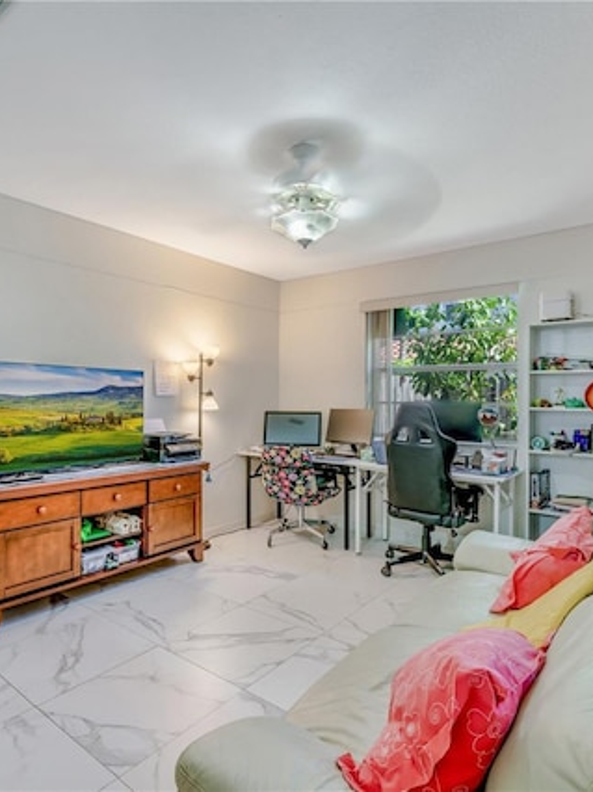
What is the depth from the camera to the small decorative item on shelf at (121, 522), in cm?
327.9
